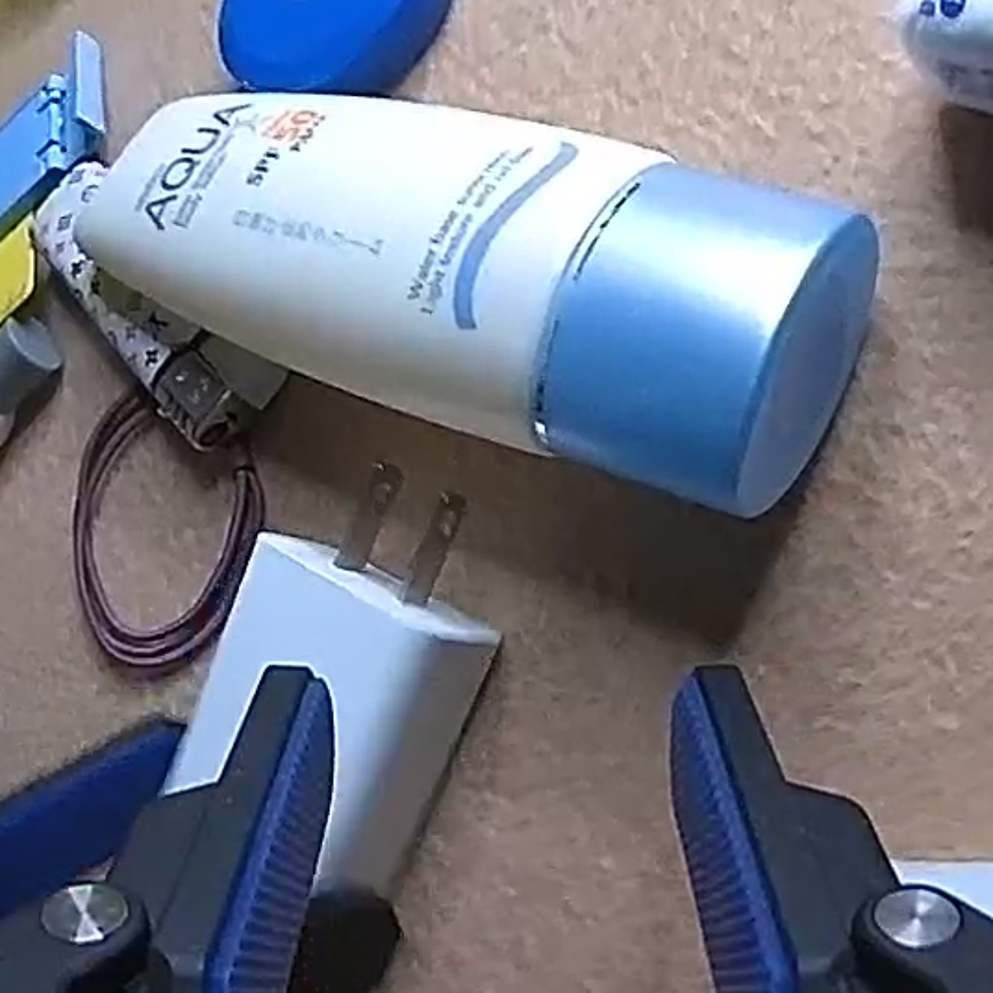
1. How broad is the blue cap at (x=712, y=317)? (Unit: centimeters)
3.9 cm
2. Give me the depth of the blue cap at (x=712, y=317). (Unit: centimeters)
12.9 cm
